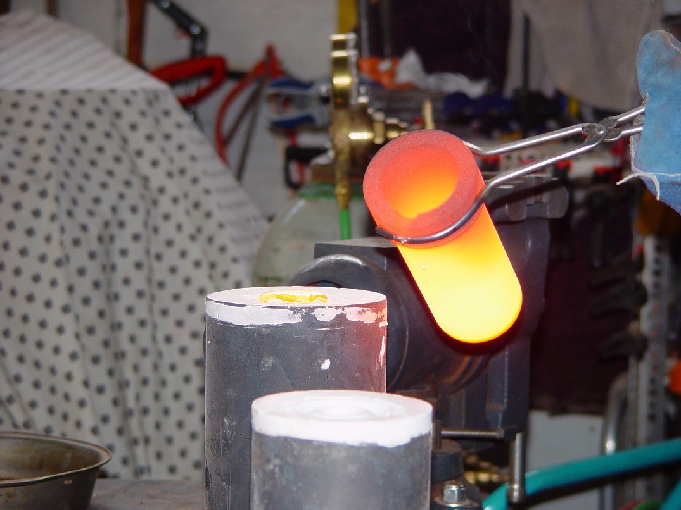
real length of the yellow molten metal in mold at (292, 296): 4.0 centimetres
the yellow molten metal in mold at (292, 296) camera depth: 67.4 centimetres
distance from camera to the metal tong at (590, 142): 63.6 centimetres
